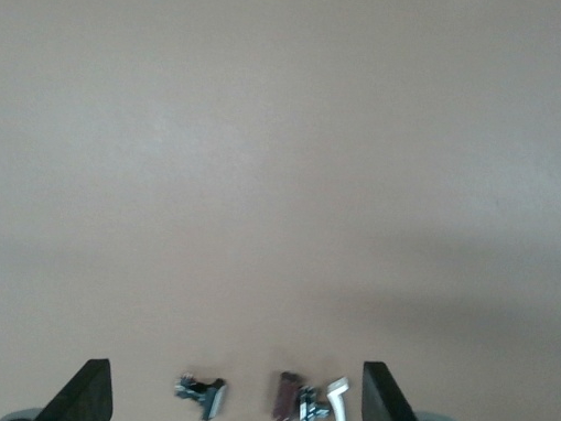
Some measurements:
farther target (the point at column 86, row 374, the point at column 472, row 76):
the point at column 472, row 76
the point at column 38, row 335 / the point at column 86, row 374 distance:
0.562 meters
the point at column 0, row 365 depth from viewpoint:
0.605 meters
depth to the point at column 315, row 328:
0.577 meters
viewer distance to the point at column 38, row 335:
0.599 meters
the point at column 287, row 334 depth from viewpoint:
0.580 meters
